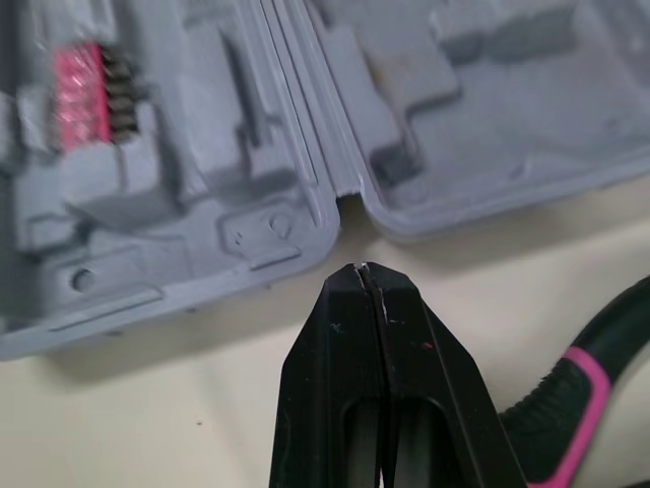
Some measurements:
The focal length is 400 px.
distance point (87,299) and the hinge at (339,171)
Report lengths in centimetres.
9.0 centimetres
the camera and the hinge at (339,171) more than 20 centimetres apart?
Nope
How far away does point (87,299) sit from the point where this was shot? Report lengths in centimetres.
12.5 centimetres
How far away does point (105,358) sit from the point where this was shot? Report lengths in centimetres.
12.9 centimetres
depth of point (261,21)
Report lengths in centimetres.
14.8 centimetres
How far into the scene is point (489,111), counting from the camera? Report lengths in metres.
0.145 metres
